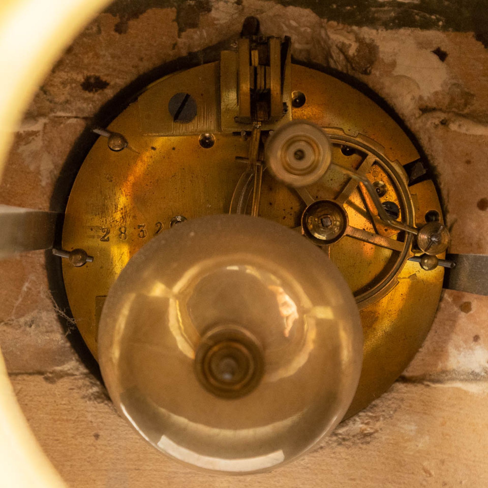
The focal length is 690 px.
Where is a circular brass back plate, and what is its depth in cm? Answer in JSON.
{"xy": [209, 185], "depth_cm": 15.3}
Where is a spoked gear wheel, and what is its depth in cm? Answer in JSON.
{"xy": [354, 213], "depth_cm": 15.1}
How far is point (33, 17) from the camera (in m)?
0.154
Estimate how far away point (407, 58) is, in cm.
15.6
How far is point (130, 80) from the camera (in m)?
0.156
